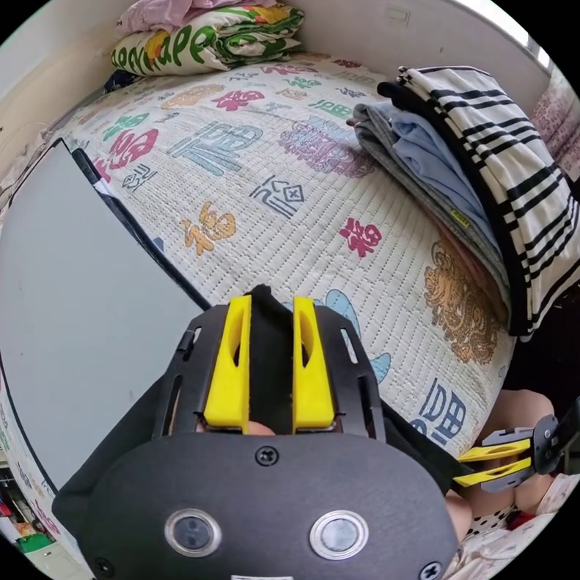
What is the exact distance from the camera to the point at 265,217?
220 millimetres

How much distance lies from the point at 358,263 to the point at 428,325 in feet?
0.339

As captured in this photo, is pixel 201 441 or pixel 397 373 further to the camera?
pixel 397 373

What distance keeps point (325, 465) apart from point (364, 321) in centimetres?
16.1

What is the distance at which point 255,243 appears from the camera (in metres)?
0.207

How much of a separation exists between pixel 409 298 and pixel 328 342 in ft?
0.524

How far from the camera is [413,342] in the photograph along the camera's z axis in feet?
0.614

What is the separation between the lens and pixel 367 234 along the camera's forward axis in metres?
0.224

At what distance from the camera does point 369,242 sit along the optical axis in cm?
22.1

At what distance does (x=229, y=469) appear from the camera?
0.040m

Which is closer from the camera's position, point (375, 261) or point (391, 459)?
point (391, 459)

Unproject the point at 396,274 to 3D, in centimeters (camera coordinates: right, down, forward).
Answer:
(11.7, -1.7, 21.1)

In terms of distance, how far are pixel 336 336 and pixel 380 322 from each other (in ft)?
0.396

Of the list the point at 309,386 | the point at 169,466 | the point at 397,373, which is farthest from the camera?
the point at 397,373

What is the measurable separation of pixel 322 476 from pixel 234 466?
0.023 meters

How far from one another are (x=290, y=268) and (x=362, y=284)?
2.93 inches

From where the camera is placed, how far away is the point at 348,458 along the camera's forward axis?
4.4 cm

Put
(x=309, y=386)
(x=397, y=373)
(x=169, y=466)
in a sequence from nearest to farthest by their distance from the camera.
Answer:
(x=169, y=466), (x=309, y=386), (x=397, y=373)

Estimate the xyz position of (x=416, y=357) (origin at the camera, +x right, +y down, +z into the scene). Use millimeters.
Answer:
(129, 67, 183)

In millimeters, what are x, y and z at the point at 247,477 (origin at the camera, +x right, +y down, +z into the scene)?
(-10, 48, 39)

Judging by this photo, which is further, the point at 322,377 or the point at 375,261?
the point at 375,261

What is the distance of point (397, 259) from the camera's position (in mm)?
218

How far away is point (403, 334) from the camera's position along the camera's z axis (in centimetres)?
18.9
